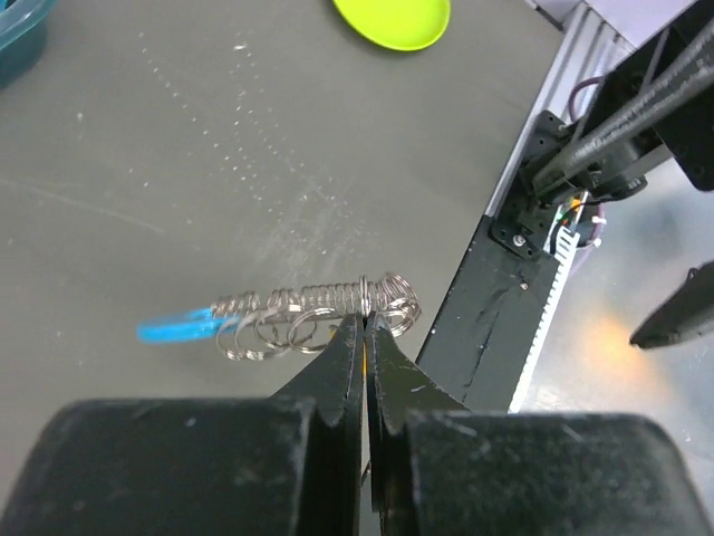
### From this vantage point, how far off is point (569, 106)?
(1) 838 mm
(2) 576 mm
2

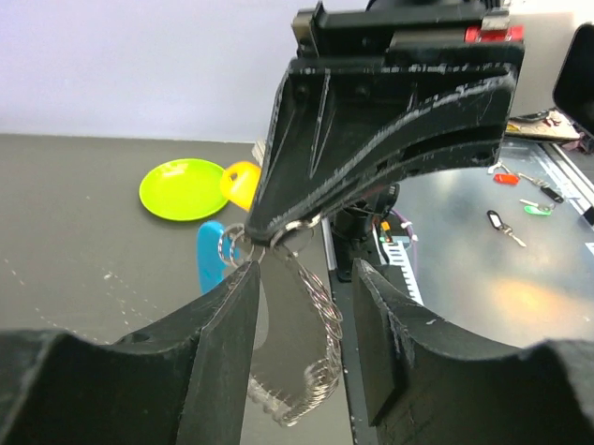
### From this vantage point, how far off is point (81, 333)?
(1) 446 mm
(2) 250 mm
1

